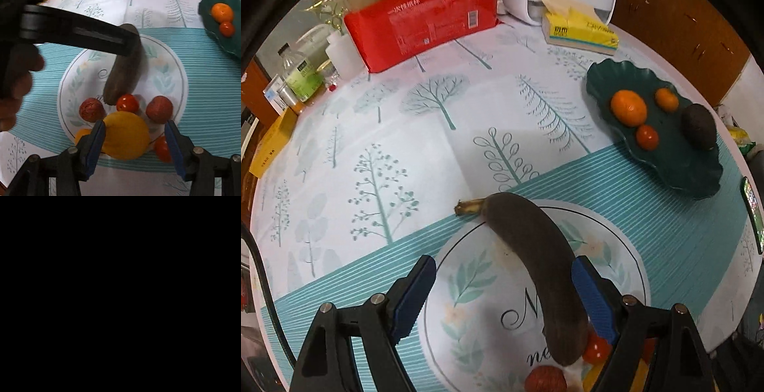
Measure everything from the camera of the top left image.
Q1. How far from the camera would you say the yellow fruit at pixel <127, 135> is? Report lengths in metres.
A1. 0.107 metres

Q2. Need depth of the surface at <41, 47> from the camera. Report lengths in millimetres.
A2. 294 millimetres

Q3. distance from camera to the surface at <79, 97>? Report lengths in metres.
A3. 0.206 metres

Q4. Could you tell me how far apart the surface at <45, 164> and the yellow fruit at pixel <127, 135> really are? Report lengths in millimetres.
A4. 65 millimetres

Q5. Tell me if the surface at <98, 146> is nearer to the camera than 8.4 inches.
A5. yep

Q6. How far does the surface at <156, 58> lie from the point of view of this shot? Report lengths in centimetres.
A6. 19.6 centimetres

